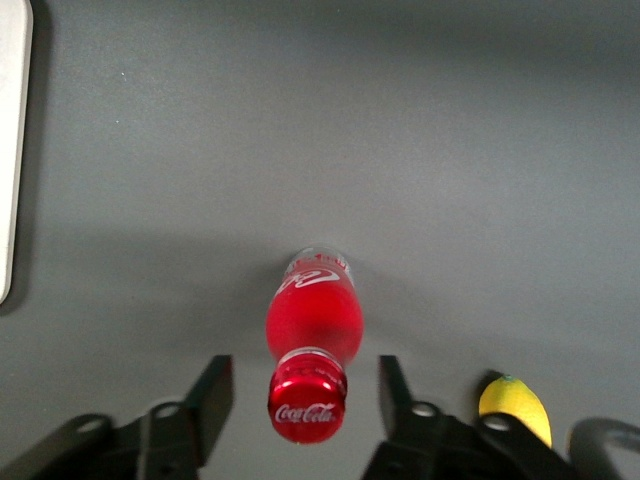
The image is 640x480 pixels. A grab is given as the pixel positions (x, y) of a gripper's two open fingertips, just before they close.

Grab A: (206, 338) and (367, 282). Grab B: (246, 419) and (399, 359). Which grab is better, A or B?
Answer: B

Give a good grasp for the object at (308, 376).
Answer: [[248, 363], [370, 372]]

